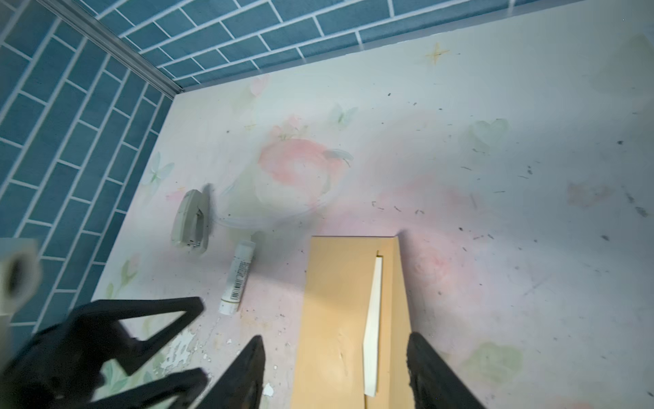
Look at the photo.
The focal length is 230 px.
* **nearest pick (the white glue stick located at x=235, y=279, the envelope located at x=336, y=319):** The envelope
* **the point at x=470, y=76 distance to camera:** 0.289 m
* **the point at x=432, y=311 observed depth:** 0.233 m
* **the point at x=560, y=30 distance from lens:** 0.261 m
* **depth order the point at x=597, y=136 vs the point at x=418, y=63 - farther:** The point at x=418, y=63
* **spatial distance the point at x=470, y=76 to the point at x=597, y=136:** 0.140 m
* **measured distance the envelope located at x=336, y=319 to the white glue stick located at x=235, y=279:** 0.153 m
